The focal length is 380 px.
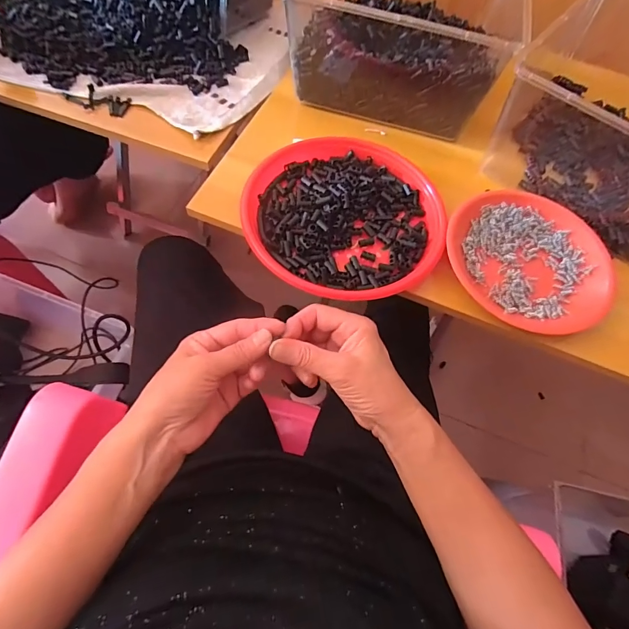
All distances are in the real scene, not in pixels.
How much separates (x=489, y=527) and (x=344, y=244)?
12.05 inches

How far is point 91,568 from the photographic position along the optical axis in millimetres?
255

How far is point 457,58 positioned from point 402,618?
2.152 ft

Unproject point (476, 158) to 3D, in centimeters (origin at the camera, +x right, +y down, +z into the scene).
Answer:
(22.4, -21.5, 52.1)

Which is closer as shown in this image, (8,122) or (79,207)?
(8,122)

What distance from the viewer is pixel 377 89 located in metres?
0.517

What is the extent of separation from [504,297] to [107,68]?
0.619m

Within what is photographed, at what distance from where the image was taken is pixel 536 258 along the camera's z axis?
1.525 feet

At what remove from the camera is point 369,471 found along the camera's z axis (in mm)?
388

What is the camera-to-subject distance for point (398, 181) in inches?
19.37

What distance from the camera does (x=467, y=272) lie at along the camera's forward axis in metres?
0.447

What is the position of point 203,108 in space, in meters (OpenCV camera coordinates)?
(-0.156, -0.291, 0.533)

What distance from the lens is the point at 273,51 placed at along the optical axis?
592 millimetres

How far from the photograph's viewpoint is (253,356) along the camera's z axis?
0.296 meters

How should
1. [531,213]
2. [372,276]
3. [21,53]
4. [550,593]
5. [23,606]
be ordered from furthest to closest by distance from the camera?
[21,53] > [531,213] > [372,276] > [550,593] > [23,606]

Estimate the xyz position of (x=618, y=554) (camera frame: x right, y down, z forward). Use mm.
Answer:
(387, 305, 481)

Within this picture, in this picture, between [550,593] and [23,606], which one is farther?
[550,593]

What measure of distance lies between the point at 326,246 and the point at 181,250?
9.96 inches

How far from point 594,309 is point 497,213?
0.511 feet

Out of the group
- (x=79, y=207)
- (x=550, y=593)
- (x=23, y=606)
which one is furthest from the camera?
(x=79, y=207)

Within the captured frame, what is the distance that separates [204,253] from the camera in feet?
1.994

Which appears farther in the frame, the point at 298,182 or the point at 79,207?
the point at 79,207

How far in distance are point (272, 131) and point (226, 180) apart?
0.114 metres
